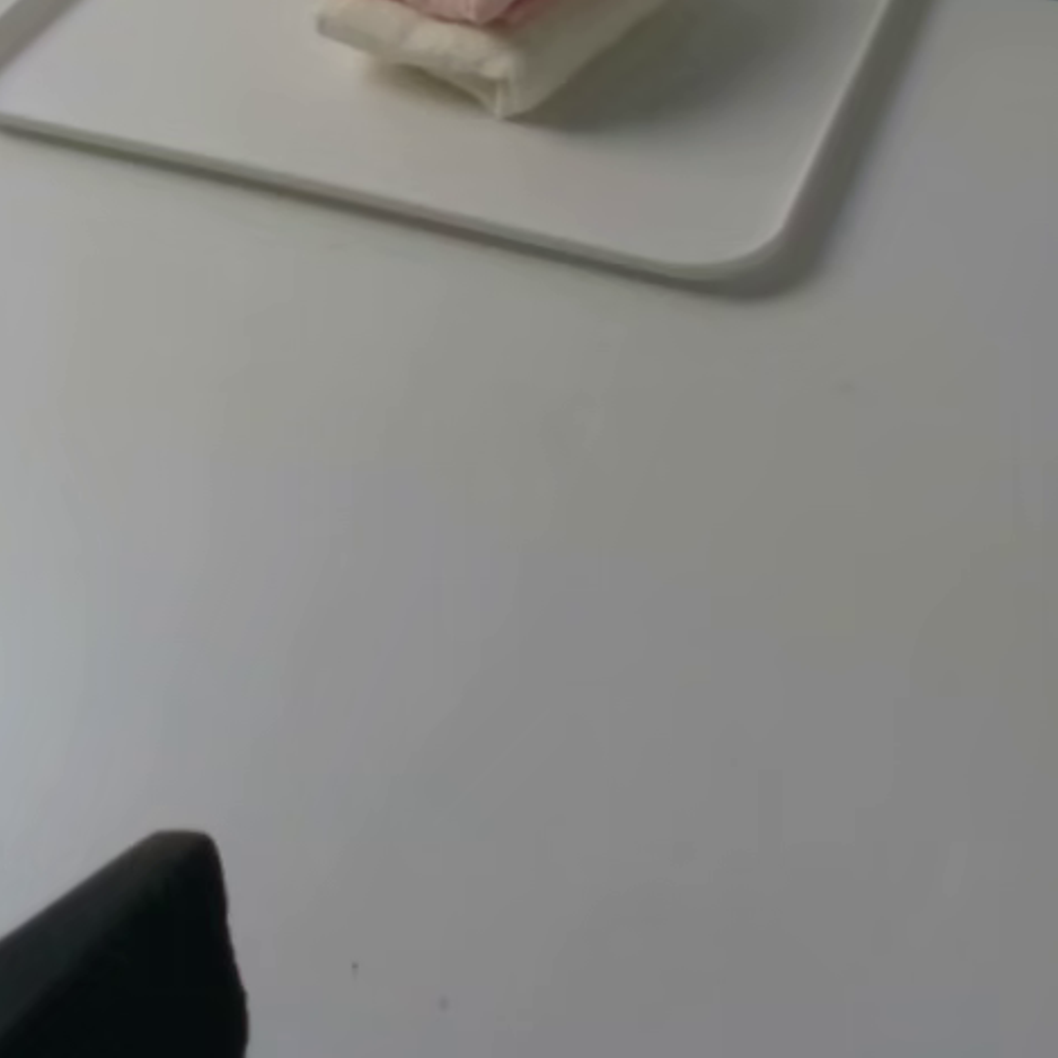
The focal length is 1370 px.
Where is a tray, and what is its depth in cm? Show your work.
Location: (666, 181)
Opposite edges: (5, 127), (833, 127)
Apparent span = 833 − 5 = 828 px
Actual span ≈ 33.5 cm
Distance from the camera = focal length × actual span ÷ apparent span = 1370 × 33.5 ÷ 828 = 55.4 cm
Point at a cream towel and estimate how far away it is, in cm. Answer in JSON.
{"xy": [517, 41], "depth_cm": 54.5}
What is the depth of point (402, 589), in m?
0.43
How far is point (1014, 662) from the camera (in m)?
0.42
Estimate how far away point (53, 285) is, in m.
0.51
